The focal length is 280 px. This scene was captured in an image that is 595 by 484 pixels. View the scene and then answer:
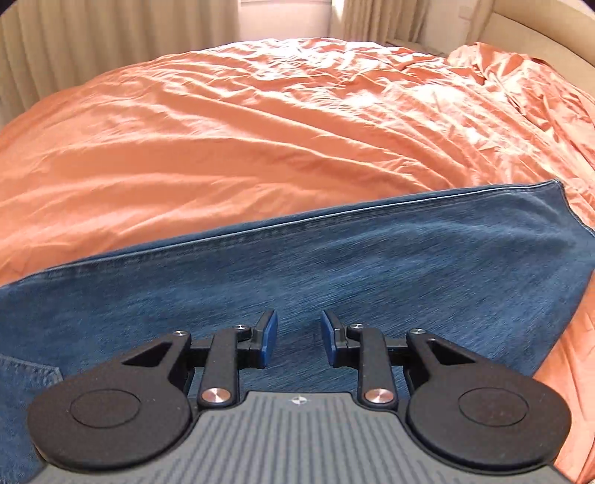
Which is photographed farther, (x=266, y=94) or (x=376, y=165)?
(x=266, y=94)

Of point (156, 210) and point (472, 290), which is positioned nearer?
point (472, 290)

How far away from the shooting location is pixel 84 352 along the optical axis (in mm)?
169

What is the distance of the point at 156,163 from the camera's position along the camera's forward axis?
301mm

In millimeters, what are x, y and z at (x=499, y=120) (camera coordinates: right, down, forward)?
(458, -295, 477)

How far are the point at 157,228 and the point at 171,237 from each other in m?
0.021

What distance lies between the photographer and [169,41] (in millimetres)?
997

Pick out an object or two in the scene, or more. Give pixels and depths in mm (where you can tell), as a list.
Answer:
- bunched orange pillow (521,82)
- orange bed cover (260,130): 348 mm

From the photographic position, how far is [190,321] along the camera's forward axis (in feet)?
0.632

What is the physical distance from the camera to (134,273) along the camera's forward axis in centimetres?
20.4

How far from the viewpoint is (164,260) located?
0.212m

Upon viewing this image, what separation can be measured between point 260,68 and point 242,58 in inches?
3.27

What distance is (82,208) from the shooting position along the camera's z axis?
0.260 metres

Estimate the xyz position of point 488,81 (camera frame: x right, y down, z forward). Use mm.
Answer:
(626, -559, 656)

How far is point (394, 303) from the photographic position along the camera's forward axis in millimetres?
210

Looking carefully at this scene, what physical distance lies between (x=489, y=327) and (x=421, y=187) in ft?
0.579

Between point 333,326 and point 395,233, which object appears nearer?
point 333,326

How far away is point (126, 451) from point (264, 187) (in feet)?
0.887
